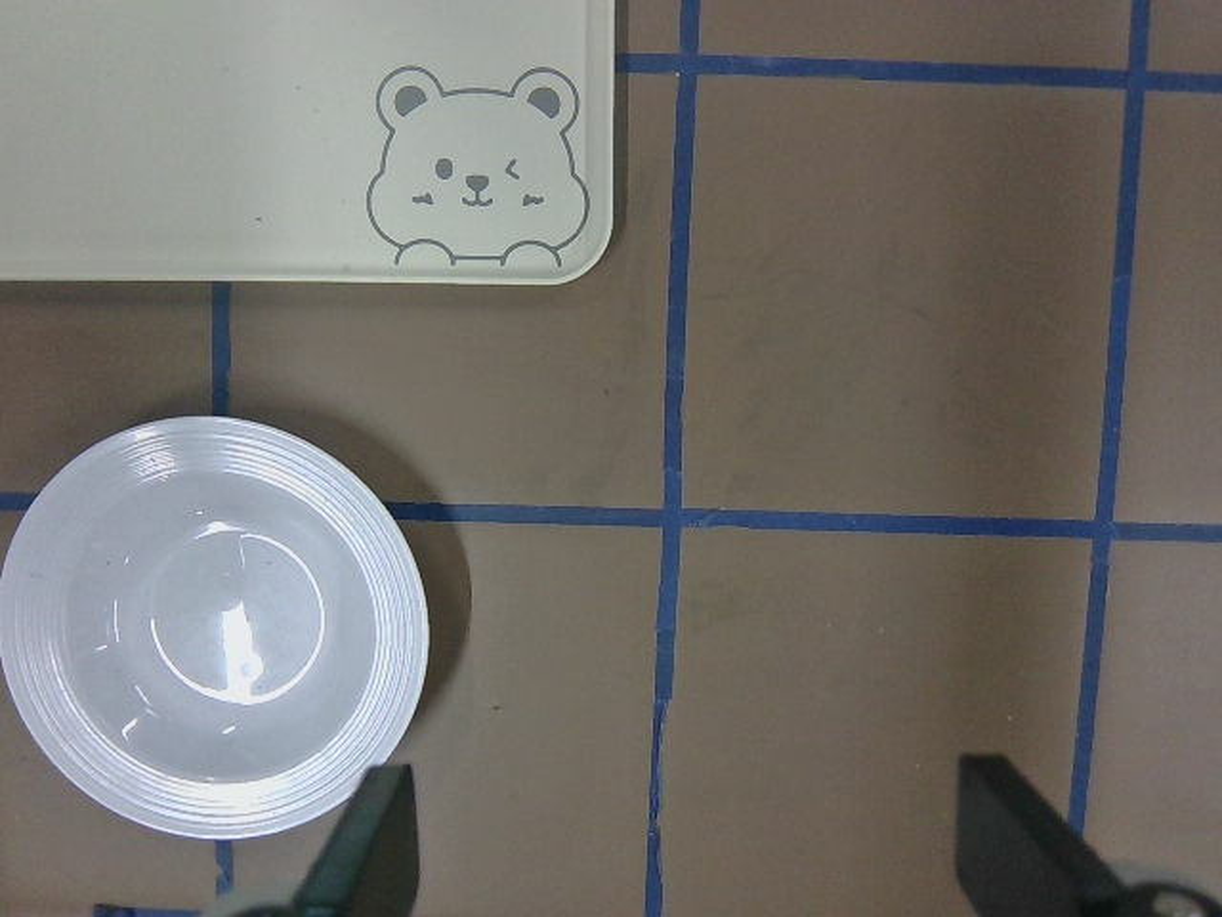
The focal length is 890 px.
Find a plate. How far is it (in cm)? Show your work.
Pixel: (214, 621)
Opposite edges: (213, 419), (213, 837)
Apparent span = 837 - 419 = 418 px
True span ≈ 22.5 cm
Distance from the camera = focal length · true span / apparent span = 890 · 22.5 / 418 = 47.9 cm
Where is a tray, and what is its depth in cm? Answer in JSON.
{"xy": [188, 138], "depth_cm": 46.3}
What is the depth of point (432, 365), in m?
0.48
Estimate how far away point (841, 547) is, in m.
0.49
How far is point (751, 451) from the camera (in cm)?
48.4
